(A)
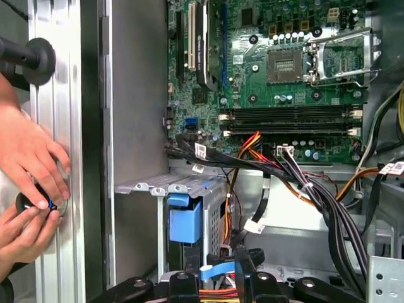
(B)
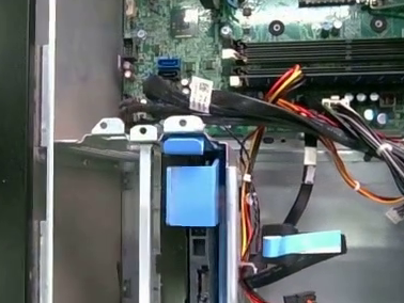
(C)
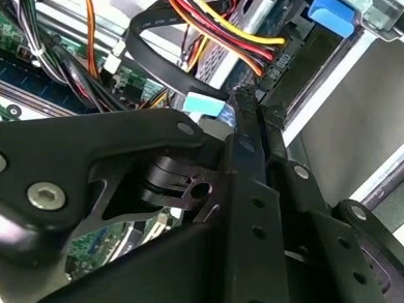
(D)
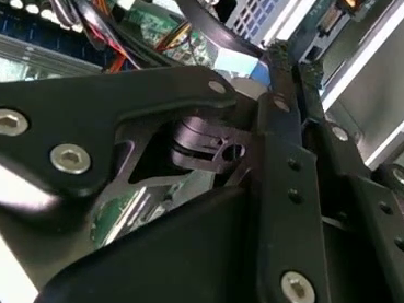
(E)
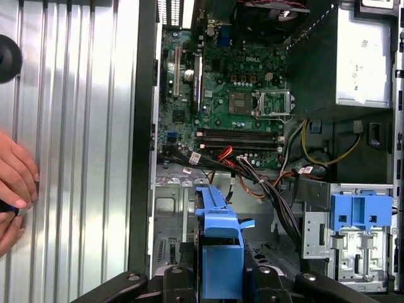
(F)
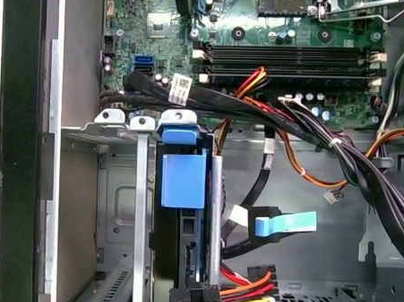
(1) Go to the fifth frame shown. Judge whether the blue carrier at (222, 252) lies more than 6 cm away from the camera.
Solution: Yes
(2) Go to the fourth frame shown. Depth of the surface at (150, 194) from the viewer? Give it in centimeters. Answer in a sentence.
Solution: I'd say 32.4 cm.
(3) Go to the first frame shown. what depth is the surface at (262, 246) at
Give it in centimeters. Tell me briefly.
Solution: Looks like 34.1 cm.
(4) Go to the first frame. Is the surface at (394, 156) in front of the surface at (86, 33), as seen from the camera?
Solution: No
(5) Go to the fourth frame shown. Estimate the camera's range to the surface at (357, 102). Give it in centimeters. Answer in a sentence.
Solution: Its depth is about 26.5 cm.
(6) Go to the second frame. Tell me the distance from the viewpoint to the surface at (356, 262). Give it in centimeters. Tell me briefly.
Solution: Estimated at 31.9 cm.
